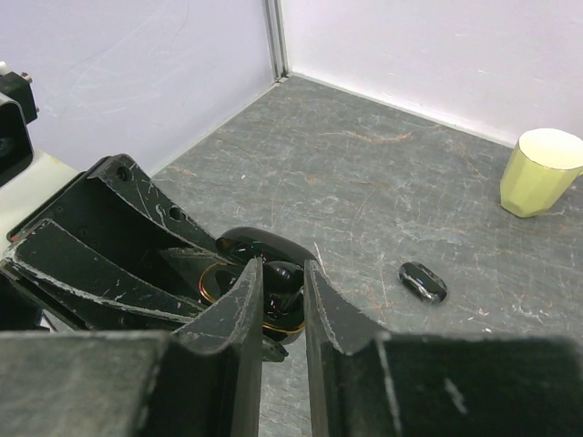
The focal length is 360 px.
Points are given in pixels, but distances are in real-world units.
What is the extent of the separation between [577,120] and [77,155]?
2.776 feet

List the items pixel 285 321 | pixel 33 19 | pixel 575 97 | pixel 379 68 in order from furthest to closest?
pixel 379 68 → pixel 575 97 → pixel 33 19 → pixel 285 321

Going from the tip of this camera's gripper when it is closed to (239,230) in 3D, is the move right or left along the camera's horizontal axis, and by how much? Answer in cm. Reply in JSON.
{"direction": "left", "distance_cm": 2.3}

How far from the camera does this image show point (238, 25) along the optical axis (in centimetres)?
76.7

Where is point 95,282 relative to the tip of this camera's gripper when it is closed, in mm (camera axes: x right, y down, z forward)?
(-82, 7, 4)

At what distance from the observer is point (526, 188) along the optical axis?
1.590 feet

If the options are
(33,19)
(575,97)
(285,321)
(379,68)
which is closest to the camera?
(285,321)

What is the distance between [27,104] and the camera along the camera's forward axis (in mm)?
160

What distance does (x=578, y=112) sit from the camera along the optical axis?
1.843 ft

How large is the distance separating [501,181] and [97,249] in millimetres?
558

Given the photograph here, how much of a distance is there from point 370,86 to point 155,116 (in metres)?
0.463

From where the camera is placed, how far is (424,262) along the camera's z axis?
1.653 feet

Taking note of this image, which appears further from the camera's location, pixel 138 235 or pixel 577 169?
pixel 577 169

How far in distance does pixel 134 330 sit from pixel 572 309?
51.0 cm

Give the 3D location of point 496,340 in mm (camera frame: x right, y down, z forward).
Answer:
(20, 12, 34)

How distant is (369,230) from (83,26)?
1.789ft

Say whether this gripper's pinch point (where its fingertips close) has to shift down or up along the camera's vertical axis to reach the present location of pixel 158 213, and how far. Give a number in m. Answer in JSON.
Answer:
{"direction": "up", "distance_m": 0.024}

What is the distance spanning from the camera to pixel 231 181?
0.652 metres

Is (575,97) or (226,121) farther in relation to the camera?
(226,121)

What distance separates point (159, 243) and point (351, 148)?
538mm

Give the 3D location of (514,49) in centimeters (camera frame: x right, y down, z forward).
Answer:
(36.0, -27.2, 56.4)

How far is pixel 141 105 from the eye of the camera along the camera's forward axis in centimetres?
68.2

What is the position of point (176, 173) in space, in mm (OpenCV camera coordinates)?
(-218, -88, 684)

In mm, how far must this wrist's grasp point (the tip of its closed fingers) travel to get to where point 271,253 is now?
19

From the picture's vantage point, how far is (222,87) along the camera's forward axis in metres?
0.816

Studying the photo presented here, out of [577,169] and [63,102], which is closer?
[577,169]

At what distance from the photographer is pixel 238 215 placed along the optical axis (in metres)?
0.598
